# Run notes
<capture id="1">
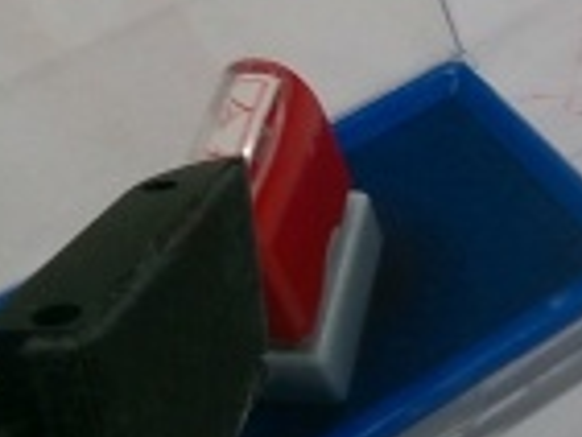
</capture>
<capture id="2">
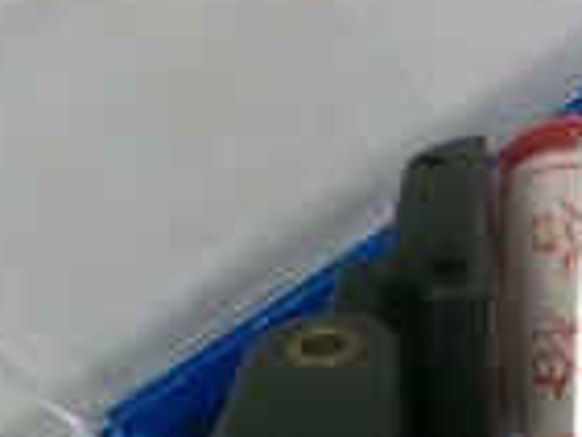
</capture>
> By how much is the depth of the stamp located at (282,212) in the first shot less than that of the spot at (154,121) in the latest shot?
3.1 centimeters
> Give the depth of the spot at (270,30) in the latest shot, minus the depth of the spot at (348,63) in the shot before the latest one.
-7.2 centimeters
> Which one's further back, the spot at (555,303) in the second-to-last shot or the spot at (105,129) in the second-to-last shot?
The spot at (105,129) in the second-to-last shot
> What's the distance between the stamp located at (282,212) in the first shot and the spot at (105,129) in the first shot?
10.5 centimeters
